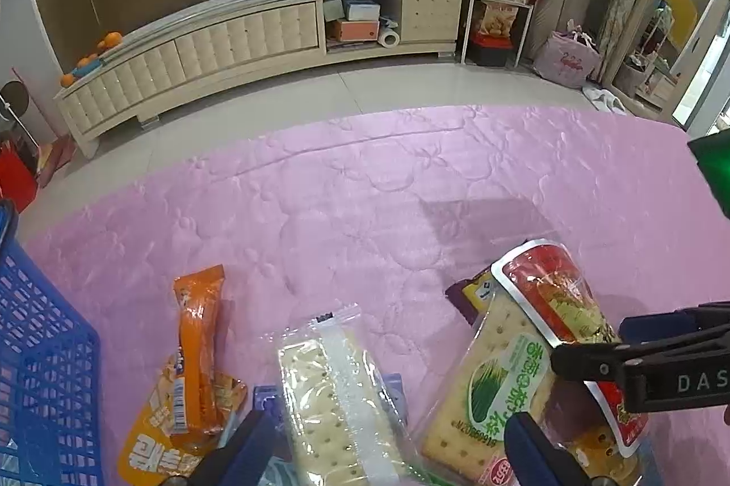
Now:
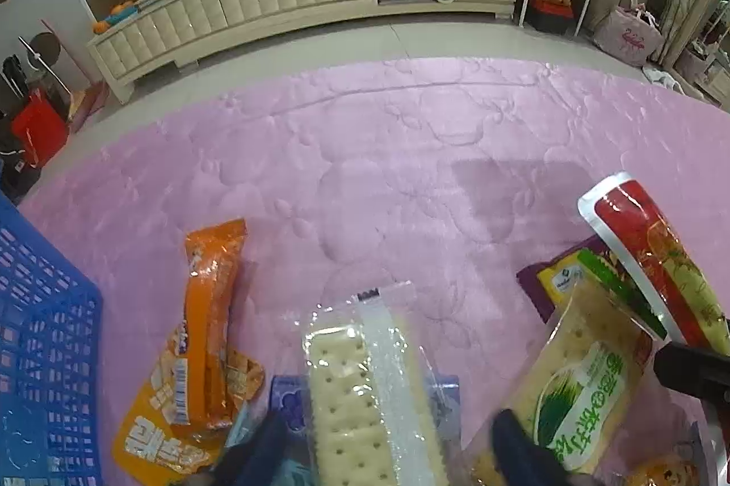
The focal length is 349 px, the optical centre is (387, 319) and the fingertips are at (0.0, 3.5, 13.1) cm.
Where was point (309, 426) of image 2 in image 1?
[285, 420]
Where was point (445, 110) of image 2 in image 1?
[381, 161]
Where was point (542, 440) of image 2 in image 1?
[477, 417]
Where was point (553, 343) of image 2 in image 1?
[477, 341]
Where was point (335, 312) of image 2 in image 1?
[299, 332]
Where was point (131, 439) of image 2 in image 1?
[135, 454]
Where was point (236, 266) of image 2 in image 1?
[218, 304]
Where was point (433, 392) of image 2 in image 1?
[382, 387]
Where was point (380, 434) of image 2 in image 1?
[340, 417]
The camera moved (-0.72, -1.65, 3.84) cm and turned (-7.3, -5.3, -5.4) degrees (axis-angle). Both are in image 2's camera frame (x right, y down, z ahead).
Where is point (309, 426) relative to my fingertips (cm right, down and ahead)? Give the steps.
In image 1: (285, 420)
Lens distortion: small
Corrected for the turn = (285, 420) rotated by (7.3, 5.3, 5.4) degrees = (315, 364)
Disparity in y = 364 - 426 = -62 px
Pixels from centre = 364 - 319 = 45 px
Depth = (focal length * move down - pixels from centre * move ahead) / disparity = (349 * (-1.65) - 45 * 3.84) / (-62) = (-575.85 - 172.8) / (-62) = -748.65 / (-62) = 12.1 cm
Right of the camera ≈ -2.8 cm
Down from the camera ≈ 3.9 cm
From the fingertips = (right, down, depth) - fingertips = (-2.8, 3.9, 12.1) - (0.0, 3.5, 13.1) = (-2.8, 0.4, -1.0) cm
Between the fingers? maybe
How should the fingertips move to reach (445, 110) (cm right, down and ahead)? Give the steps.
In image 1: (381, 161)
Lens distortion: too large to triangulate
Depth ≈ 20.6 cm
Right of the camera ≈ 4.0 cm
Down from the camera ≈ -14.4 cm
From the fingertips = (right, down, depth) - fingertips = (4.0, -14.4, 20.6) - (0.0, 3.5, 13.1) = (4.0, -17.9, 7.5) cm
Between the fingers? no
